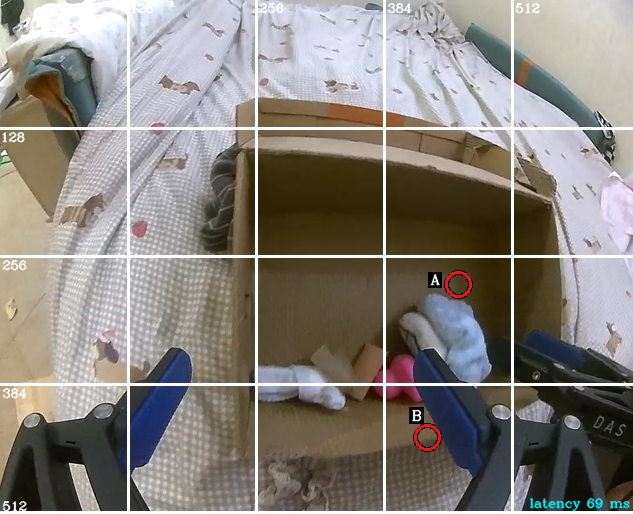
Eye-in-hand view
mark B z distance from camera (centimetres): 15.6
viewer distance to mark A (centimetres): 28.5
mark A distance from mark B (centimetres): 17.6
